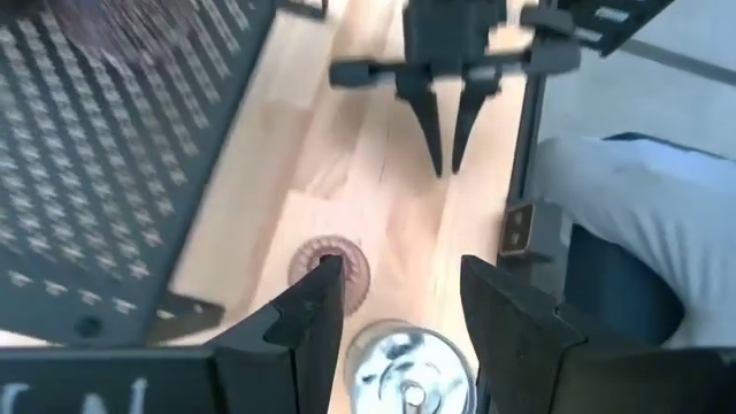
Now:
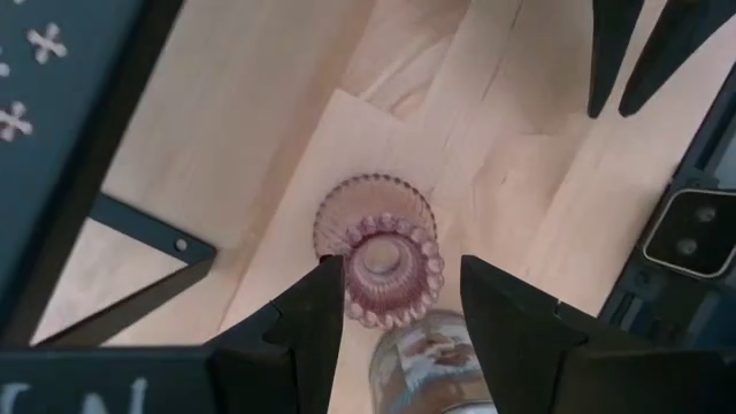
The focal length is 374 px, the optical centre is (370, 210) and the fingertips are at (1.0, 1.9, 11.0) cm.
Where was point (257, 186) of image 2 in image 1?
[246, 261]
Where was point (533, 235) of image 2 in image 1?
[431, 259]
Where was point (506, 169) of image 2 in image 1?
[404, 221]
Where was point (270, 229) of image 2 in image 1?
[258, 290]
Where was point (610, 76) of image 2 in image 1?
[438, 152]
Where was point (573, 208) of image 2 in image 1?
[452, 237]
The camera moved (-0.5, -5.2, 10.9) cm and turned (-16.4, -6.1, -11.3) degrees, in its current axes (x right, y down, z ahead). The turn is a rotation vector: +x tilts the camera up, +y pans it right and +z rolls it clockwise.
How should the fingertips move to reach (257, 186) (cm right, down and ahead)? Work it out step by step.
Match in image 1: (246, 261)
Lens distortion: small
Corrected for the turn = (246, 261) rotated by (16.4, 6.1, 11.3) degrees = (291, 133)
Shift in y = 133 - 186 = -53 px
Pixels from centre = 133 - 210 = -77 px
Depth = (focal length * move down - pixels from centre * move ahead) / shift = (374 * (-5.2) - (-77) * 10.9) / (-53) = (-1944.8 - (-839.3)) / (-53) = -1105.5 / (-53) = 20.9 cm
Right of the camera = (x - centre x) * depth / focal length = (257 - 370) * 20.9 / 374 = -6.3 cm
Down from the camera = (y - centre y) * depth / focal length = (186 - 210) * 20.9 / 374 = -1.3 cm
From the fingertips = (right, down, depth) - fingertips = (-6.3, -1.3, 20.9) - (1.0, 1.9, 11.0) = (-7.3, -3.2, 9.9) cm
Would the fingertips close on that exact spot? no
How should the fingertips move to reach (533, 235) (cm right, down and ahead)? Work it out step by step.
Match in image 1: (431, 259)
Lens distortion: small
Corrected for the turn = (431, 259) rotated by (16.4, 6.1, 11.3) degrees = (472, 167)
Shift in y = 167 - 235 = -68 px
Pixels from centre = 167 - 210 = -43 px
Depth = (focal length * move down - pixels from centre * move ahead) / shift = (374 * (-5.2) - (-43) * 10.9) / (-68) = (-1944.8 - (-468.7)) / (-68) = -1476.1 / (-68) = 21.7 cm
Right of the camera = (x - centre x) * depth / focal length = (533 - 370) * 21.7 / 374 = 9.5 cm
Down from the camera = (y - centre y) * depth / focal length = (235 - 210) * 21.7 / 374 = 1.5 cm
From the fingertips = (right, down, depth) - fingertips = (9.5, 1.5, 21.7) - (1.0, 1.9, 11.0) = (8.5, -0.4, 10.7) cm
Would the fingertips close on that exact spot? no
